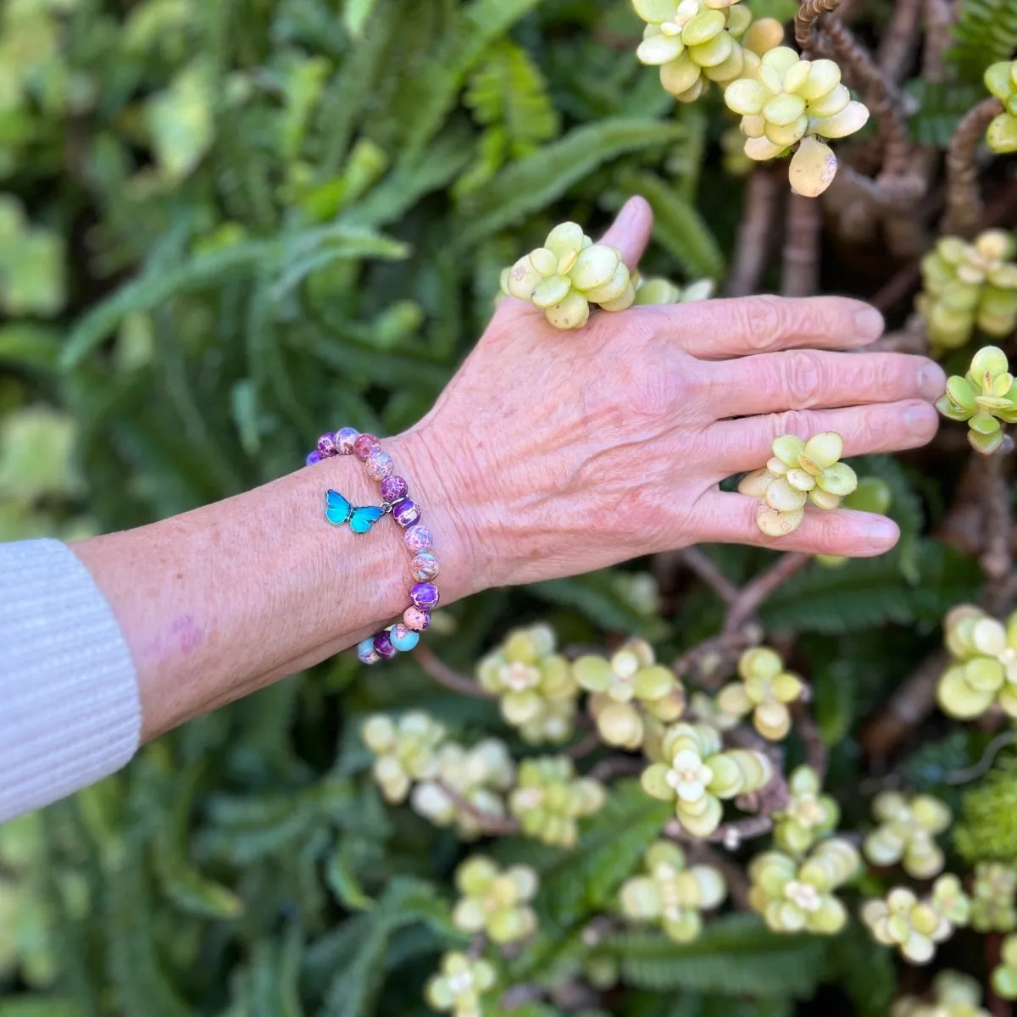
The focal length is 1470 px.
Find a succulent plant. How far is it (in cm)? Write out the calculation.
Pixel: (795, 115)
Opposite edges: (762, 57), (834, 175)
Apparent size = sqrt((834 - 762)**2 + (175 - 57)**2) = 138 px
Actual size ~ 4.1 cm
Distance = focal length * actual size / apparent size = 1470 * 4.1 / 138 = 43.7 cm
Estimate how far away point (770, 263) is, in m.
0.621
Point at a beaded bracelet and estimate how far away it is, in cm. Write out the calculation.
Pixel: (367, 519)
Opposite edges: (351, 427), (416, 642)
Apparent size = sqrt((416 - 351)**2 + (642 - 427)**2) = 225 px
Actual size ~ 7.3 cm
Distance = focal length * actual size / apparent size = 1470 * 7.3 / 225 = 47.7 cm
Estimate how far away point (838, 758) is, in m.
0.605
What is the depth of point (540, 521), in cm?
48.8
